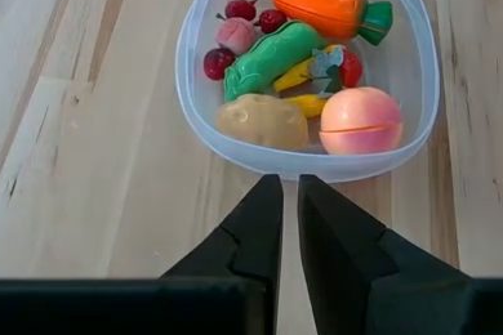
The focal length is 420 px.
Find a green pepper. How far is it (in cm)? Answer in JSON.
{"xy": [275, 57], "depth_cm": 29.3}
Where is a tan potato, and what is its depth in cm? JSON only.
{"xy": [262, 120], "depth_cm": 27.1}
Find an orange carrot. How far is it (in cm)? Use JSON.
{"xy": [323, 9], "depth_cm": 30.5}
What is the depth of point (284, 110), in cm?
27.6
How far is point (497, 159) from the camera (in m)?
0.31
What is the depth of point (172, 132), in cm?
30.3
